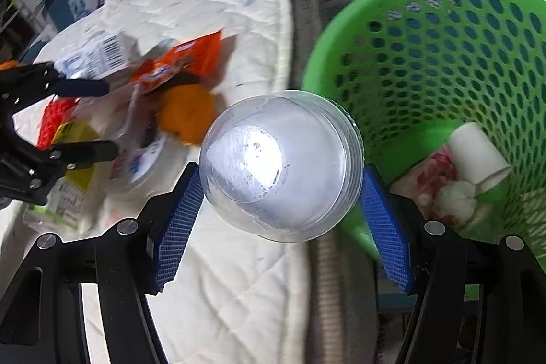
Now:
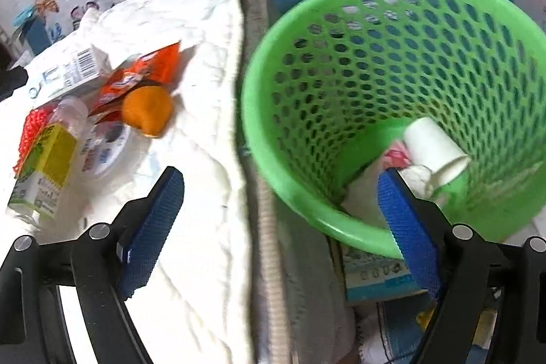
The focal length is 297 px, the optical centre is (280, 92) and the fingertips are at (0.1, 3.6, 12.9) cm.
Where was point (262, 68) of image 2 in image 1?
[321, 68]
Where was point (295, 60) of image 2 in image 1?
[353, 60]
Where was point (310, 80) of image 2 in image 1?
[365, 81]
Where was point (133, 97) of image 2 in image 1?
[169, 98]
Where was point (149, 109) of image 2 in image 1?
[189, 115]
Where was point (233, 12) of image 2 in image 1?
out of view
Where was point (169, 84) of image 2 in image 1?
[210, 79]
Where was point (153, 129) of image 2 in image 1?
[193, 137]
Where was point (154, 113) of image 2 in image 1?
[194, 119]
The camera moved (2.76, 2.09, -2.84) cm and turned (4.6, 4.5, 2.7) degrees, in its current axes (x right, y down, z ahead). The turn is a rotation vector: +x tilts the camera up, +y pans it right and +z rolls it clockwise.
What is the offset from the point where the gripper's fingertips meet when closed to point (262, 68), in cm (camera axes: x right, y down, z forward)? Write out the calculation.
In image 1: (321, 68)
Lens distortion: small
Without the rotation = (321, 68) rotated by (-4.6, -4.5, -2.7) degrees = (297, 91)
Disparity in x = 297 - 262 = 35 px
Pixels from centre = 297 - 280 = 17 px
Depth = (focal length × move right - pixels from centre × move ahead) / disparity = (297 × 2.76 - 17 × (-2.84)) / 35 = (819.72 - (-48.28)) / 35 = 868 / 35 = 24.8 cm
Right of the camera = (x - centre x) × depth / focal length = (262 - 280) × 24.8 / 297 = -1.5 cm
Down from the camera = (y - centre y) × depth / focal length = (68 - 92) × 24.8 / 297 = -2.0 cm
From the fingertips = (right, down, depth) - fingertips = (-1.5, -2.0, 24.8) - (0.1, 3.6, 12.9) = (-1.6, -5.6, 11.9) cm
Would the fingertips close on that exact spot? no
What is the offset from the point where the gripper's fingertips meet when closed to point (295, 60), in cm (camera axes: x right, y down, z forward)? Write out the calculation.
In image 1: (353, 60)
Lens distortion: too large to triangulate
Depth by eye ≈ 28.3 cm
Right of the camera = (x - centre x) × depth / focal length = (295 - 280) × 28.3 / 297 = 1.4 cm
Down from the camera = (y - centre y) × depth / focal length = (60 - 92) × 28.3 / 297 = -3.0 cm
From the fingertips = (right, down, depth) - fingertips = (1.4, -3.0, 28.3) - (0.1, 3.6, 12.9) = (1.3, -6.6, 15.4) cm
Would the fingertips close on that exact spot? no
